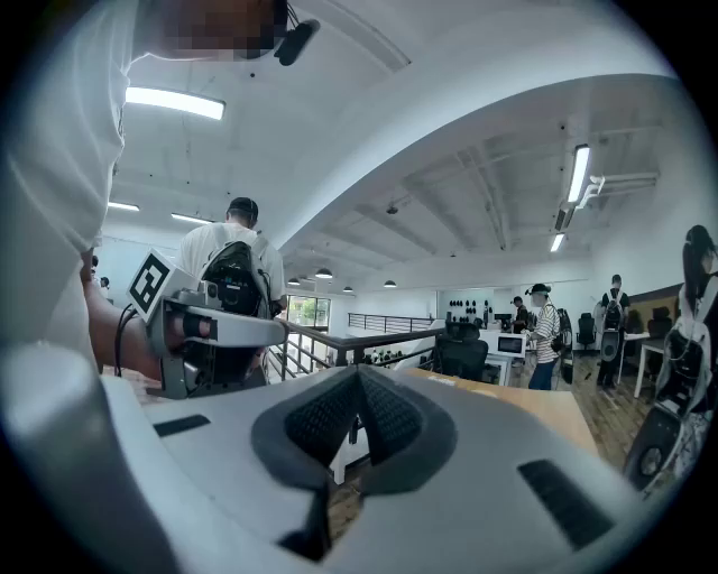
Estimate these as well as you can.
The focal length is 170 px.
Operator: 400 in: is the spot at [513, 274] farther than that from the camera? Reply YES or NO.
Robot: NO
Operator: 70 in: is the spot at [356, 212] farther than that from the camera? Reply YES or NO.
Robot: YES
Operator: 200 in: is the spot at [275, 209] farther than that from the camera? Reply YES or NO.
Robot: NO
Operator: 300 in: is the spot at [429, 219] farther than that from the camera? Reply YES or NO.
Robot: NO
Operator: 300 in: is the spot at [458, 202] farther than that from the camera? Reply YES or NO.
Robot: NO
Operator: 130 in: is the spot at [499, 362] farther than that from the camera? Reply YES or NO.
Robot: NO
